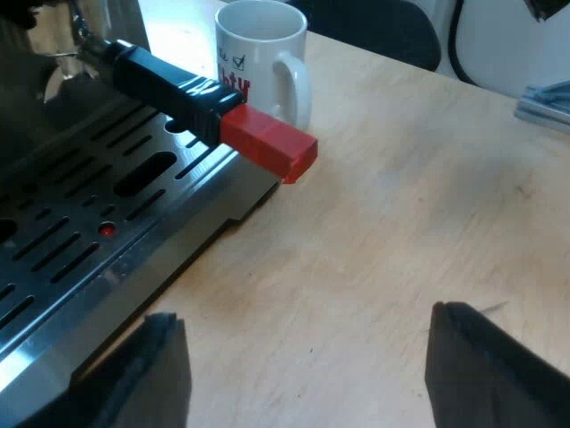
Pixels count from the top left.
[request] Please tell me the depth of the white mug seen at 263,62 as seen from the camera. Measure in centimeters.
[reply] 47.1 cm
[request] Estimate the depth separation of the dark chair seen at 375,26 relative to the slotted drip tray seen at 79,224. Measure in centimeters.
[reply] 78.1 cm
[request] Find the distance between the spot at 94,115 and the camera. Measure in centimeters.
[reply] 42.9 cm
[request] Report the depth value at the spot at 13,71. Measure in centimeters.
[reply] 35.8 cm
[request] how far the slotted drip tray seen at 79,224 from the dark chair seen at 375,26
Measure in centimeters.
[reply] 92.8 cm
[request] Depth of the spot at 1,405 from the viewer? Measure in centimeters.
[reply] 26.9 cm
